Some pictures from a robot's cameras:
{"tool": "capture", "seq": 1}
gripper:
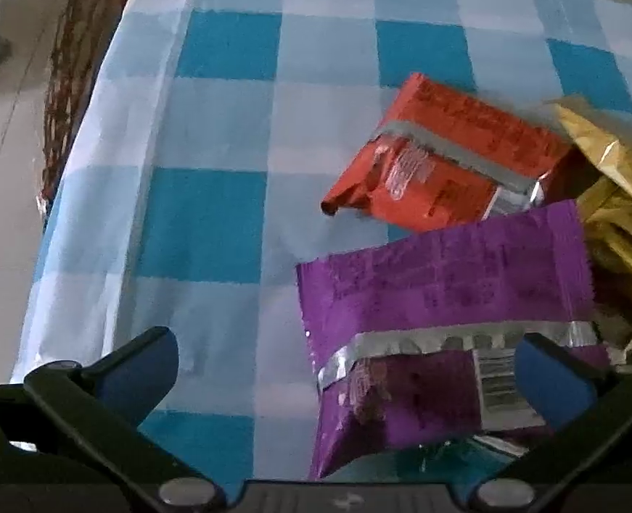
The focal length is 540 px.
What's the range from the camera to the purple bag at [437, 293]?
18.0 cm
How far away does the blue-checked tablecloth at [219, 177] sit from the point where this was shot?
24.7 cm
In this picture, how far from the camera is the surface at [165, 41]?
27.9 cm
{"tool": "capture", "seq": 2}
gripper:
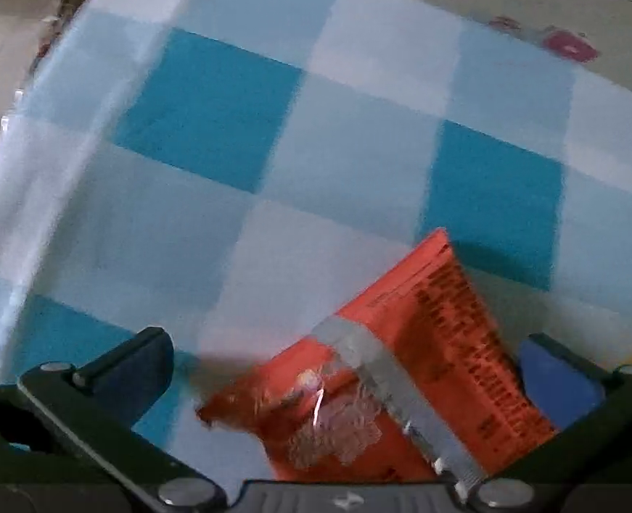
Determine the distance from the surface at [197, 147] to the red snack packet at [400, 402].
10.6 cm
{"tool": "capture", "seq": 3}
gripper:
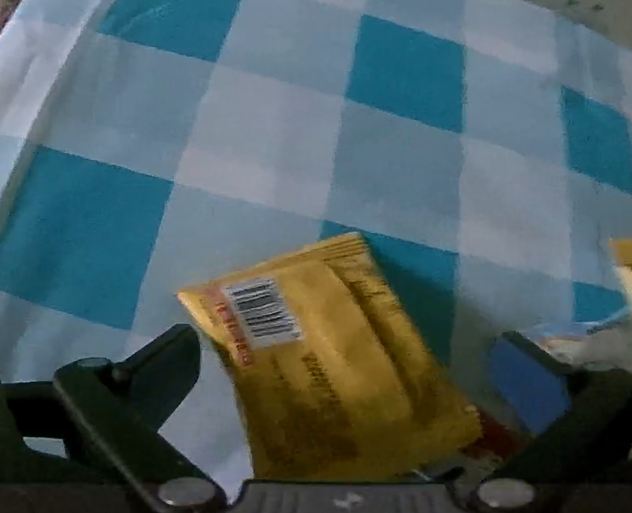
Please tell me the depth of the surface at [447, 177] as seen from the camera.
21.5 cm
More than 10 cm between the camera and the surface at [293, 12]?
yes
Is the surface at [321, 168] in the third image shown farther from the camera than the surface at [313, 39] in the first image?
no
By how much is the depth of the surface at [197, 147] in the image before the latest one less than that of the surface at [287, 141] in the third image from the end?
7.9 cm
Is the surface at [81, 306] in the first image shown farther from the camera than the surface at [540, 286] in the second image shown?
yes
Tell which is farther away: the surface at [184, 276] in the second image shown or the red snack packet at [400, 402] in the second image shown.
the surface at [184, 276] in the second image shown
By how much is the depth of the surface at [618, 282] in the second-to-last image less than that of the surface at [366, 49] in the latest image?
4.1 cm
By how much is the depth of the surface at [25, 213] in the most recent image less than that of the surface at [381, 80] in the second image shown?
2.9 cm
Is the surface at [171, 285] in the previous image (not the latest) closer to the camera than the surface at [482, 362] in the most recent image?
yes
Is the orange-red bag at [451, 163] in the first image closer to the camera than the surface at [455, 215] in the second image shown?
no
